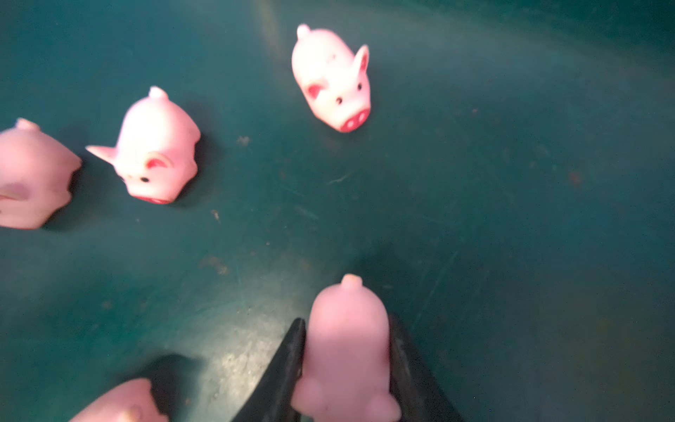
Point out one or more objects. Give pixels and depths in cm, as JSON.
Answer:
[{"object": "pink pig", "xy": [347, 310], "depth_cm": 8.1}]

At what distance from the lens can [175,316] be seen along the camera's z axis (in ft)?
0.374

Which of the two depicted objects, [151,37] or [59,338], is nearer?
[59,338]

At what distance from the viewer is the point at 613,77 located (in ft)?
0.406

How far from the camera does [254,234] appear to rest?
0.120 metres

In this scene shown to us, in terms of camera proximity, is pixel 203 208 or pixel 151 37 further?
pixel 151 37

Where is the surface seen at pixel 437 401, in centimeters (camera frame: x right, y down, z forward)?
(2.4, 4.8, 5.9)

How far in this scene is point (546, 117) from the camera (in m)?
0.122

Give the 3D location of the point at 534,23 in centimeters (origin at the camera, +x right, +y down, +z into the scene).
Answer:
(11.2, -9.2, 13.5)

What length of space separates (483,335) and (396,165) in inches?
3.17

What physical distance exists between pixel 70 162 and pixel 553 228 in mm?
246

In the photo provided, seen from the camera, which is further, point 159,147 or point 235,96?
point 235,96

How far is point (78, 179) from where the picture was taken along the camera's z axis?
0.136 m

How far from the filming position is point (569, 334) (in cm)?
9.9

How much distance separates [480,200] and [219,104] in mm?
152

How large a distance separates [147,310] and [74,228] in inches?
2.50

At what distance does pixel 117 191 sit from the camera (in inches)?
5.21

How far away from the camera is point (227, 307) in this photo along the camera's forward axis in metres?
0.113
